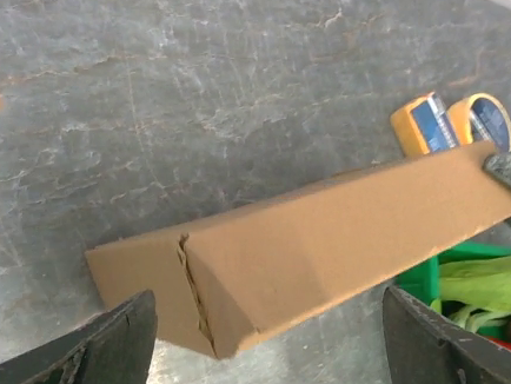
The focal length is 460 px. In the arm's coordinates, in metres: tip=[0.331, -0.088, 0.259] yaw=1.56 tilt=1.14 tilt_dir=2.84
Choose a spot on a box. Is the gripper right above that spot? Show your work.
Box: pixel (234, 277)
Spot straight below the gripper: (102, 315)
Error right in the picture ≈ 0.012 m
Error up in the picture ≈ 0.011 m
Picture right, in the arm's axes = (cos(yaw), sin(yaw)) = (cos(1.56), sin(1.56)) = (0.011, 1.000)
Picture up, in the arm's axes = (-sin(yaw), cos(yaw)) = (-1.000, 0.011)
Move = error right × picture right + error up × picture up = 0.012 × (0.011, 1.000) + 0.011 × (-1.000, 0.011) = (-0.011, 0.012) m
New position = tip + move = (0.331, -0.088) + (-0.011, 0.012) = (0.320, -0.076) m
Length of the move = √((-0.011)² + 0.012²) = 0.016 m
Lined up (within 0.02 m)? 0.016 < 0.02, so yes
